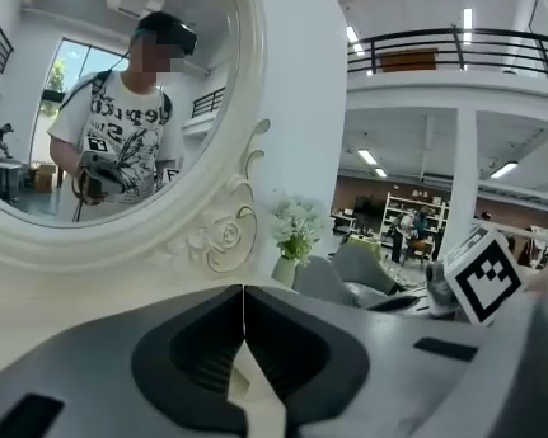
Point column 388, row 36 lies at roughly 206.5 centimeters from the camera.
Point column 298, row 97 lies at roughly 47.7 centimeters from the camera.
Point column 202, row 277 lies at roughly 32.6 centimeters from the camera.
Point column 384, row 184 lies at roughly 506.7 centimeters from the camera.
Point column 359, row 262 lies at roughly 128.4 centimeters from the camera.
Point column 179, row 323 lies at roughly 6.5 centimeters from the camera.
